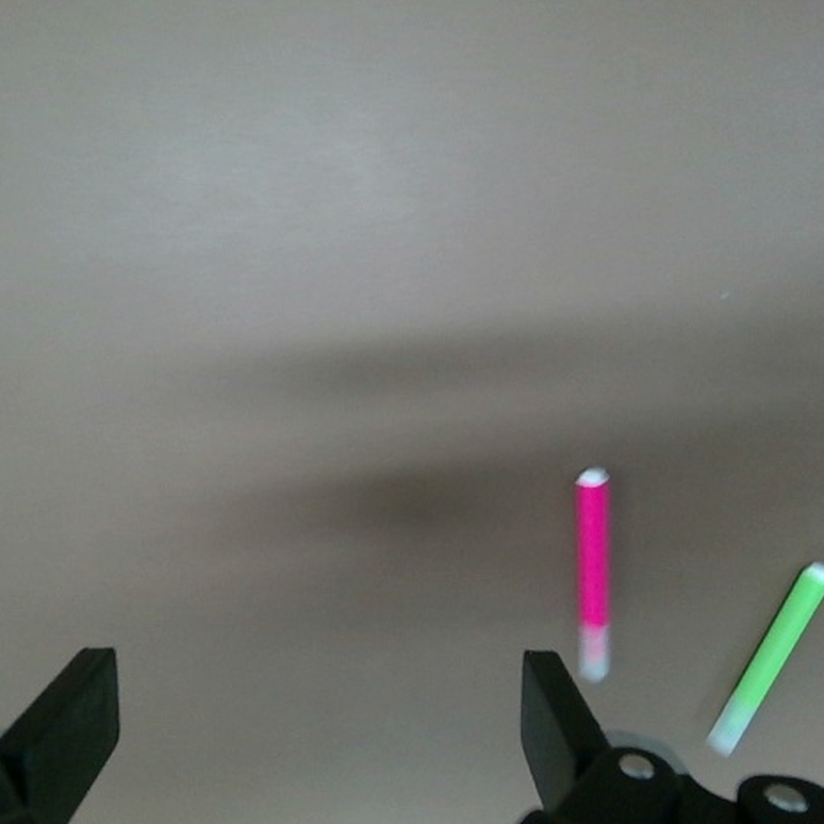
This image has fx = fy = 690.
the pink marker at (592, 559) left/right of gripper = Right.
camera range to the pink marker at (592, 559) = 40.3 cm.
